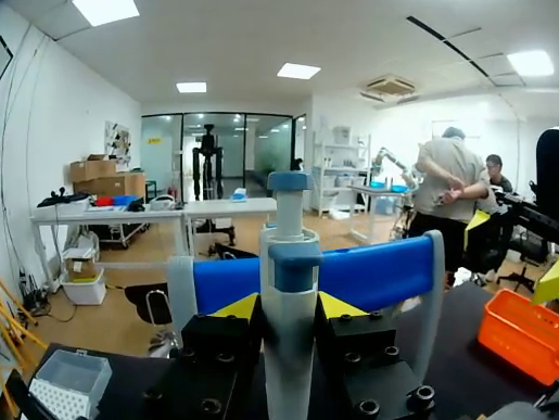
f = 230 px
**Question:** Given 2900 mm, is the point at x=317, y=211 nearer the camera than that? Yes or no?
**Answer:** No.

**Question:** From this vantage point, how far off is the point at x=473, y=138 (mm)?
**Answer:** 3084 mm.

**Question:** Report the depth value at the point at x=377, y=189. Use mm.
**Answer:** 3179 mm.

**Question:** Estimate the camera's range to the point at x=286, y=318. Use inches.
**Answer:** 3.6 in.

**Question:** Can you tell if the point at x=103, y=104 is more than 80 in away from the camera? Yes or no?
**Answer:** Yes.

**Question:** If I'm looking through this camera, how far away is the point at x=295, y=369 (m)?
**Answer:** 0.094 m.

